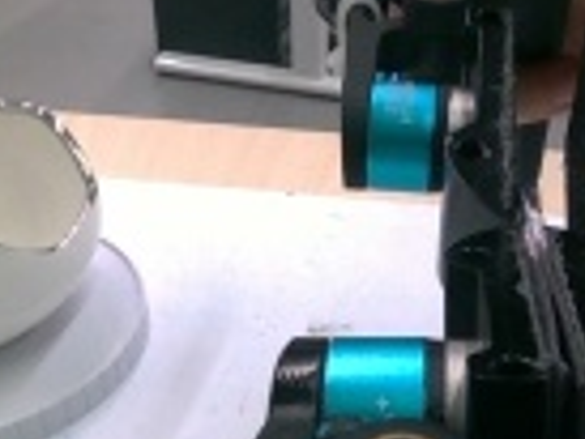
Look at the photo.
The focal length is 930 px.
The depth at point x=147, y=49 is 8.2 feet.
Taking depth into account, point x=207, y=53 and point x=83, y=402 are 6.5 feet apart.
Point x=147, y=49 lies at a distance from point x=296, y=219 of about 6.6 feet.
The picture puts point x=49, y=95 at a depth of 7.4 feet.
